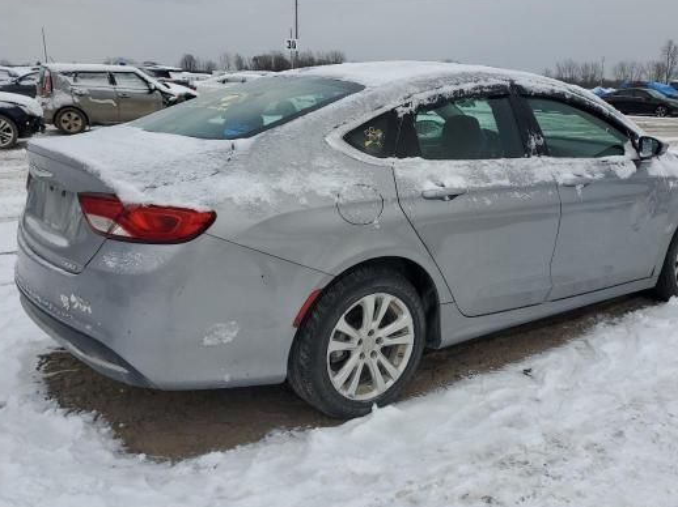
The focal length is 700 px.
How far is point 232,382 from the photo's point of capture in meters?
2.89

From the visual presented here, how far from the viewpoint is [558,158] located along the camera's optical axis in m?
3.86

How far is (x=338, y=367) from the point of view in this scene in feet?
10.3

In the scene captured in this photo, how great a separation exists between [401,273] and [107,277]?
4.23ft

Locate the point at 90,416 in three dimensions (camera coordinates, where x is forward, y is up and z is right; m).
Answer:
(3.24, -0.75, -1.13)

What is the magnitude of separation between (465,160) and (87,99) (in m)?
13.0

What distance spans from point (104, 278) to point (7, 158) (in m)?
10.0

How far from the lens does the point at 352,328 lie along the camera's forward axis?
122 inches

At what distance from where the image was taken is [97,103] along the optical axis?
49.1 ft

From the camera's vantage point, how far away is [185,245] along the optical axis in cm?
263

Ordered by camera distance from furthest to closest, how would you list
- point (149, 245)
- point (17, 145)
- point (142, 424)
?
point (17, 145), point (142, 424), point (149, 245)

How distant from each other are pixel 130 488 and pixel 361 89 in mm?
2010

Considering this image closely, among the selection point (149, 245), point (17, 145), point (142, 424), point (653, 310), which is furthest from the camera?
point (17, 145)

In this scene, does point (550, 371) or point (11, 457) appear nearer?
point (11, 457)

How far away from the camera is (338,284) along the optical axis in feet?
9.84

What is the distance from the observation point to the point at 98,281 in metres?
2.75

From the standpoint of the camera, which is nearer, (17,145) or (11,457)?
(11,457)

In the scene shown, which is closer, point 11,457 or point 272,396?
point 11,457

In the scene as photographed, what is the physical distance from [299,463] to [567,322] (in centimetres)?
231

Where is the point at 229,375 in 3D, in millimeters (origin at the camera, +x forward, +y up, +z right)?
(2860, -497, -443)

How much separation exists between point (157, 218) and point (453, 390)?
5.68ft

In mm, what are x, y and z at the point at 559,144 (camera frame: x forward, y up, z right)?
(3941, 622, 1255)

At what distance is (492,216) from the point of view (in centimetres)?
345
